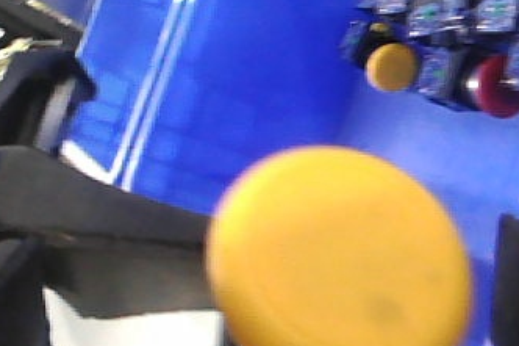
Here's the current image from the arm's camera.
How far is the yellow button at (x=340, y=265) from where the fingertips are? Looks like 0.4 in.
